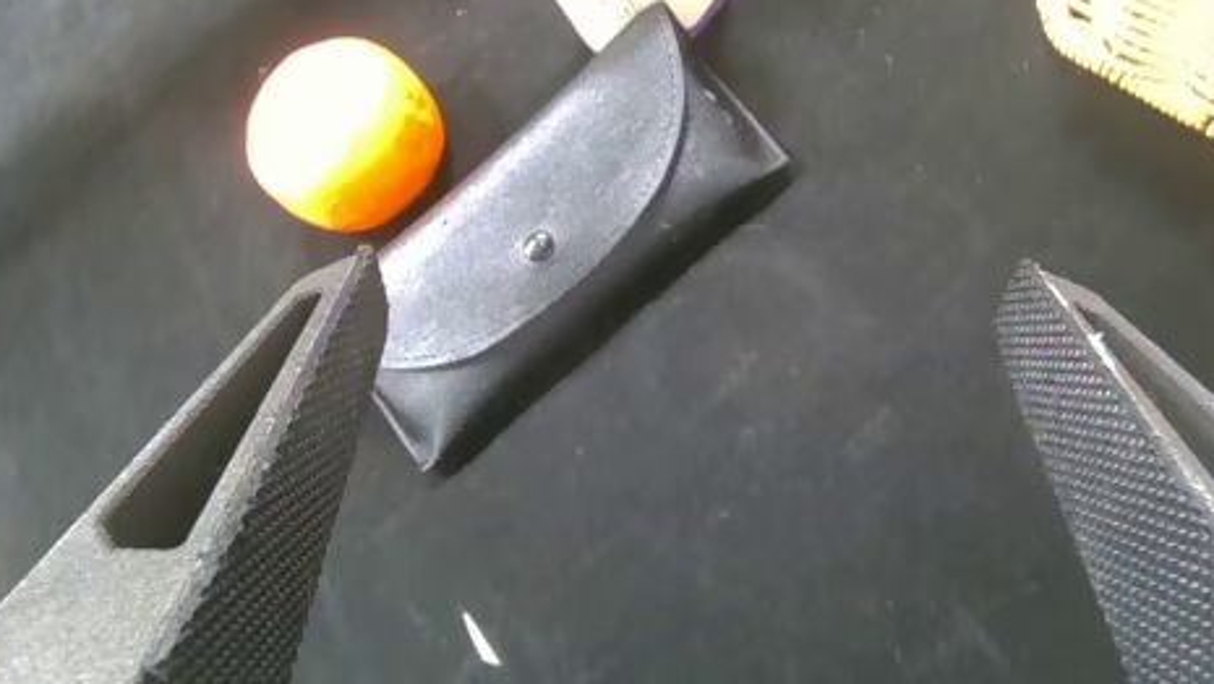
> Viewed from the camera, which direction does the orange near x=345, y=129 move if it trades places with the black pouch: right or left?
right
> From the camera's view, the black pouch is not on which side of the orange near x=345, y=129: right or left?
left
> Rotating the picture 90 degrees counterclockwise, which would sit farther right, the black pouch or the orange near x=345, y=129?
the black pouch
